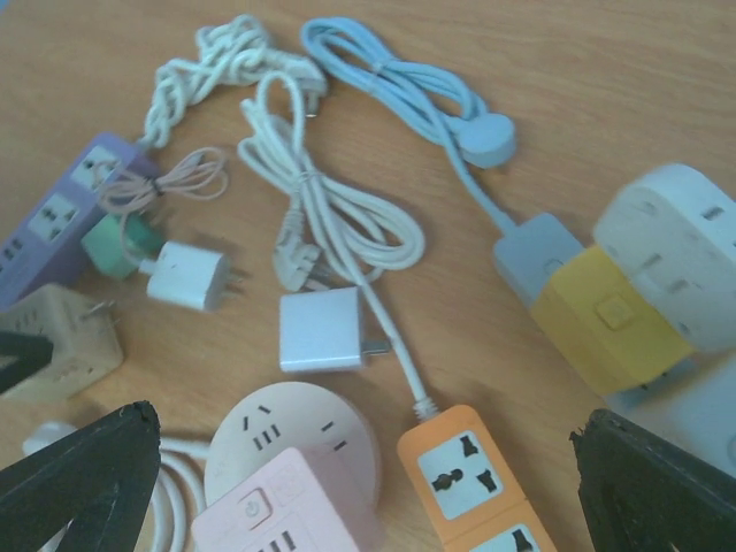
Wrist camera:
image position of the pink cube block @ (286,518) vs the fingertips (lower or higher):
lower
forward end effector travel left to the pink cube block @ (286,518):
5.3 cm
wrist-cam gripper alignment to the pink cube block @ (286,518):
3.4 cm left; 10.3 cm down
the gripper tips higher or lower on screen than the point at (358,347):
lower
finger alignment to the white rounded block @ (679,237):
10.6 cm right; 1.6 cm up
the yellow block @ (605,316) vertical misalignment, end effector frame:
2.9 cm down
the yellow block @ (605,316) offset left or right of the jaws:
10.2 cm right
